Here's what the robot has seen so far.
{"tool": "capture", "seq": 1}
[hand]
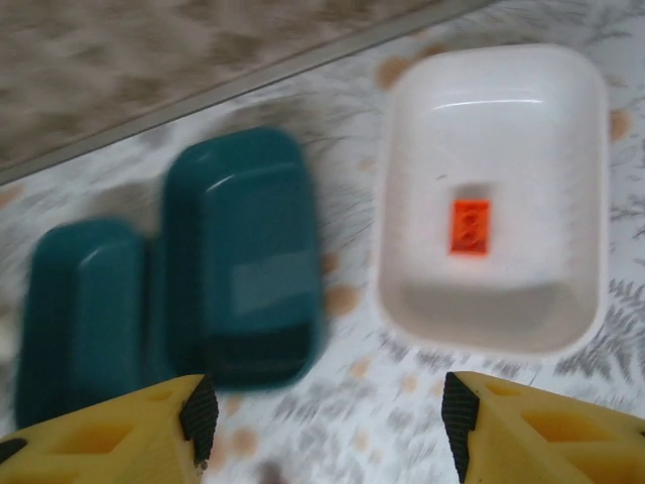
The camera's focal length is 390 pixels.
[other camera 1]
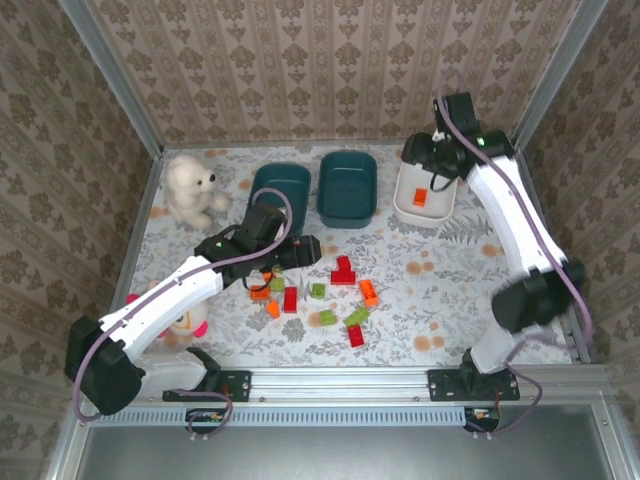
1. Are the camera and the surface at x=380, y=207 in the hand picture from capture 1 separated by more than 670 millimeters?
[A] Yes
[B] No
[B]
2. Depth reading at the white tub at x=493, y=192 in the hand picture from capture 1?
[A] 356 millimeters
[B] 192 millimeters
[A]
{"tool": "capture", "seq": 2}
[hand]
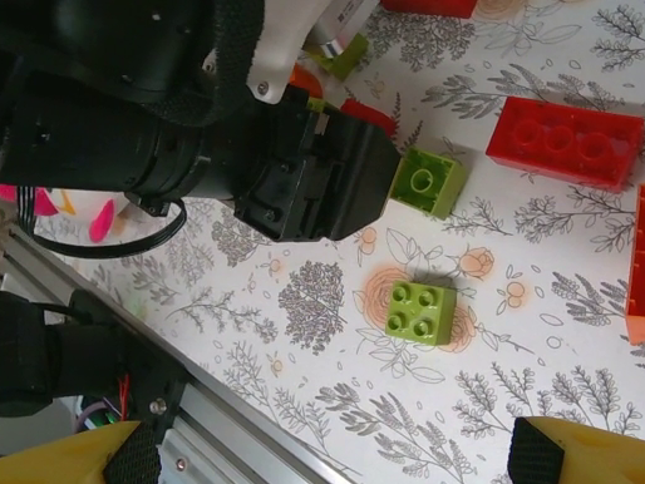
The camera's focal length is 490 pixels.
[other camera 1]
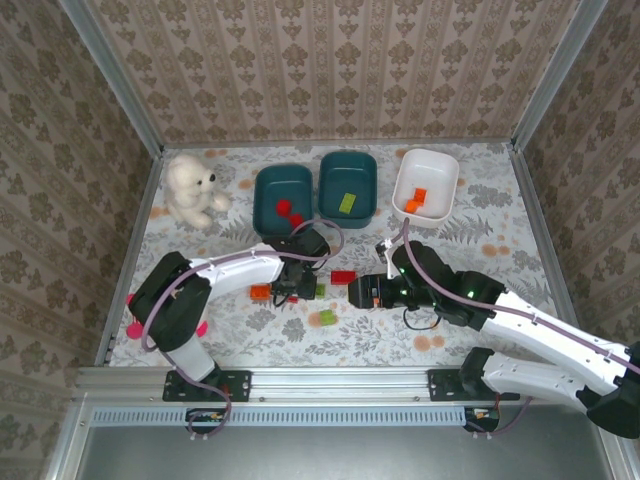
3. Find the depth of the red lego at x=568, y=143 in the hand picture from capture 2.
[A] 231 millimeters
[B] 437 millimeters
[A]
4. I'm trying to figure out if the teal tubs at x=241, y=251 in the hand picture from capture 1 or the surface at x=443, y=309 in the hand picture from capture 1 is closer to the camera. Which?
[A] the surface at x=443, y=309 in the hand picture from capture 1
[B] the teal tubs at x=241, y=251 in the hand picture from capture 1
[A]
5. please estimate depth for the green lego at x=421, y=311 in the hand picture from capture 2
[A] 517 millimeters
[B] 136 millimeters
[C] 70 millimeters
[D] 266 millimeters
[D]
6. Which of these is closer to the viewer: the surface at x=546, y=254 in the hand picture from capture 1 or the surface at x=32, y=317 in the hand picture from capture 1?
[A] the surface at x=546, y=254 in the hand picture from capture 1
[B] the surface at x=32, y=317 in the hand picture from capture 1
[A]
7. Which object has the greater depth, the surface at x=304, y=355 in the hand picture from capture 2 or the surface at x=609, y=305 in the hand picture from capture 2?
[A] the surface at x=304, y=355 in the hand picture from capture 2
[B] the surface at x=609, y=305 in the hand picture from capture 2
[A]
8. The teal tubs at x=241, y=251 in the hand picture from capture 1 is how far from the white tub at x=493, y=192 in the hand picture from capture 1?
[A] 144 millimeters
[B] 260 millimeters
[B]
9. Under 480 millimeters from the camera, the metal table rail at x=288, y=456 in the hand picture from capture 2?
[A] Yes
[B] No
[A]
